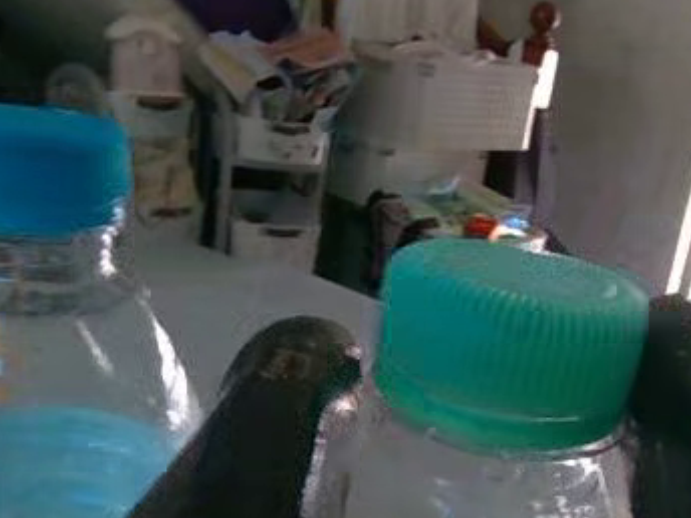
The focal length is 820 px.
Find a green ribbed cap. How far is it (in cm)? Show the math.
Position in the image: (511, 350)
Edge pixels: (382, 326), (635, 372)
Size in the image = √((635 - 382)² + (372 - 326)²) = 257 px
Actual size ≈ 2.8 cm
Distance = focal length · actual size / size in the image = 820 · 2.8 / 257 = 8.9 cm
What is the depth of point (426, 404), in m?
0.090
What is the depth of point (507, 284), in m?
0.089
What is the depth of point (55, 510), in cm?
13.8
